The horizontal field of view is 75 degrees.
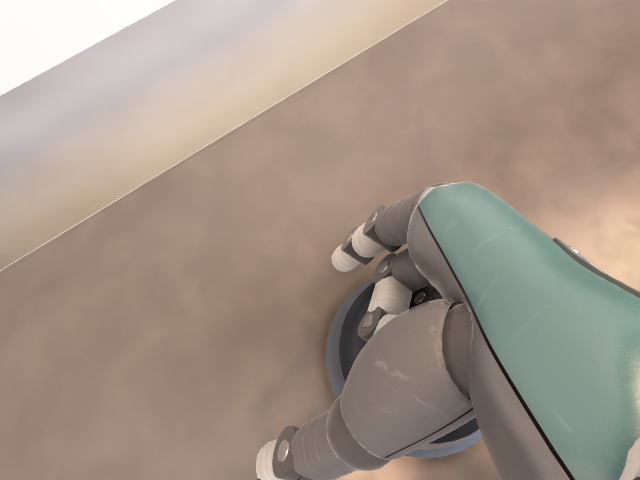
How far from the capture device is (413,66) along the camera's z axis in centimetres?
33.2

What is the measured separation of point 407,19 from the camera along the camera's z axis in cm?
79.6

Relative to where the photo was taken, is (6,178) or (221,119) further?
(221,119)

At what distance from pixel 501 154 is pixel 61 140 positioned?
0.564 metres

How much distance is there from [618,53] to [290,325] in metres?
0.319

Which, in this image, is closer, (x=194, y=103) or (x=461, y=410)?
(x=461, y=410)

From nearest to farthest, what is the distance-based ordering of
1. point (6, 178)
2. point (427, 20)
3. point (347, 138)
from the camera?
point (347, 138), point (427, 20), point (6, 178)

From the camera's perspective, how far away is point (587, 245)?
26.7 cm

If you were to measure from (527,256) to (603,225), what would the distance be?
0.225m

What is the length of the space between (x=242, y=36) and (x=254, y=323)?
19.58 inches

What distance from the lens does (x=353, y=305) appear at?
22.0 centimetres

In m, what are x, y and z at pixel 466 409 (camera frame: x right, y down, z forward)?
(0.033, 0.038, 0.094)

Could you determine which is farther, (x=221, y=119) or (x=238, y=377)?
(x=221, y=119)

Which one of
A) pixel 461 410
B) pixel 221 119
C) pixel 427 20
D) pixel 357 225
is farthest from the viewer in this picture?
pixel 221 119

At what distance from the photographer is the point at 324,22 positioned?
2.239 ft

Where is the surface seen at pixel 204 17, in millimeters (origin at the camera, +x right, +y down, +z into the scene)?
(-154, -296, 555)

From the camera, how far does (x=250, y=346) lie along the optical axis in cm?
26.4

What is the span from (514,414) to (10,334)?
1.060ft

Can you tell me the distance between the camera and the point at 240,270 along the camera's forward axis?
28.3 cm

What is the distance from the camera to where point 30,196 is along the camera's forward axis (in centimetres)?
61.7

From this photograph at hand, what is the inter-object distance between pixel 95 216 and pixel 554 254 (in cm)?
30.9

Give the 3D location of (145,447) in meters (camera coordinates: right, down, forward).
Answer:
(-0.104, 0.123, 0.248)

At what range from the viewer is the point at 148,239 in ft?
0.980
